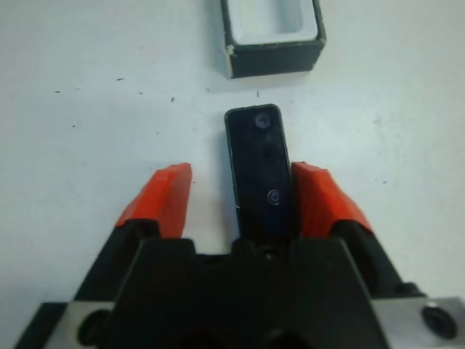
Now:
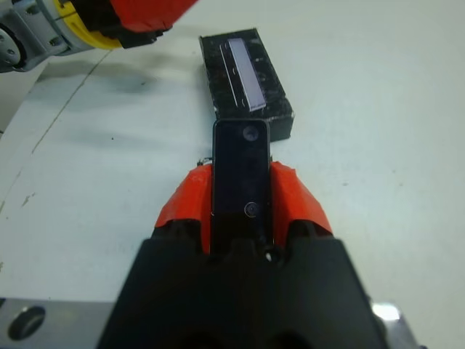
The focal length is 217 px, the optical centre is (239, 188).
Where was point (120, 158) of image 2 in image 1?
out of view
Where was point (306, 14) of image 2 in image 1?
out of view
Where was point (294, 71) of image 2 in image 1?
out of view
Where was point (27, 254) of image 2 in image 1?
[25, 27]
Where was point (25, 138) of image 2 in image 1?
out of view
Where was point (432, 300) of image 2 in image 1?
[440, 42]
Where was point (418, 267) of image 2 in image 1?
[430, 17]
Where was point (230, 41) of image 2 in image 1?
out of view
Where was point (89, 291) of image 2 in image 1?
[107, 51]
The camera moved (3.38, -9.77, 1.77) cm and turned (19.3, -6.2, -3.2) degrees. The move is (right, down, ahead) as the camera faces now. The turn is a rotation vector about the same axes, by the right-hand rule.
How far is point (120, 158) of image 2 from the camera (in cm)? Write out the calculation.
Same point in image 1: out of view, so can't triangulate
Depth ~ 17.2 cm
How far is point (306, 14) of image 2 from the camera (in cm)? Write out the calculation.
Same point in image 1: out of view, so can't triangulate
Depth ~ 24.2 cm
